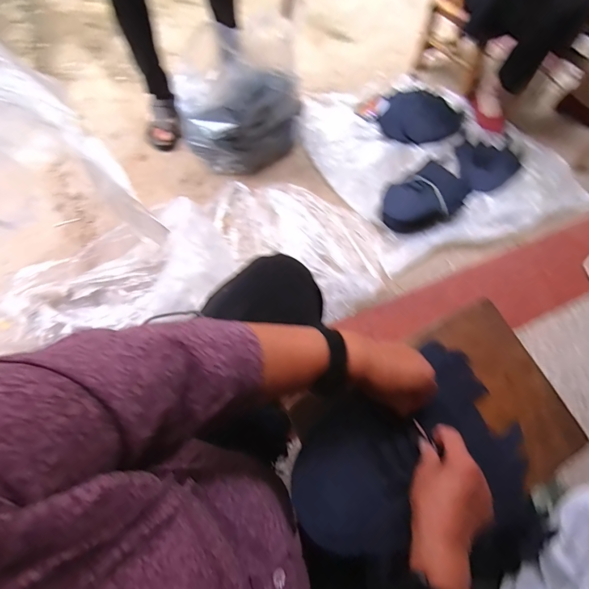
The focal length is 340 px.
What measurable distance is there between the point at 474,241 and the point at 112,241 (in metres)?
1.030

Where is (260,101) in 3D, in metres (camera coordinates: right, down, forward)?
(-0.096, -0.544, 0.967)

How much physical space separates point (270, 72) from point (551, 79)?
114.4cm

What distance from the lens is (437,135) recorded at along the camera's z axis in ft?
4.067

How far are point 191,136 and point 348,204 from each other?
530 millimetres

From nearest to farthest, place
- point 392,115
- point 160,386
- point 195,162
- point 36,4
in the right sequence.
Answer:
point 160,386, point 195,162, point 392,115, point 36,4

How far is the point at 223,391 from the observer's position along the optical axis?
0.910 feet

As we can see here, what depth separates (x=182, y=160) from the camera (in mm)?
1146

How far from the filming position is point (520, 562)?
0.683 m

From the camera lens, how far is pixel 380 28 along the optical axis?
1.502 metres

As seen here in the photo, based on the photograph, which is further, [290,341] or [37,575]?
[290,341]

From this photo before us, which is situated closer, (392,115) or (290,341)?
(290,341)

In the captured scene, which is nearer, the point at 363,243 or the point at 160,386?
the point at 160,386

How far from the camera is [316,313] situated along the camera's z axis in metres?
0.516

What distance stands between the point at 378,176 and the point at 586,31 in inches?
35.56

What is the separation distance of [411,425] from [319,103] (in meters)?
1.283

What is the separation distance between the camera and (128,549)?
18.5cm

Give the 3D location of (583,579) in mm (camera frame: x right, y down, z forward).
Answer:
(534, 526, 634)

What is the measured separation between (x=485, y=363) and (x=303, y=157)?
958mm

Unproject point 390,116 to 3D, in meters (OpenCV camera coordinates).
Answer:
(0.353, -0.650, 1.258)

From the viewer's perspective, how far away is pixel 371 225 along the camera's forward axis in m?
1.070

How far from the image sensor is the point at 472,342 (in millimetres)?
470

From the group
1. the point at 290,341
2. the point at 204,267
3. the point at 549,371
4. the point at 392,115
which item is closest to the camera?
the point at 290,341
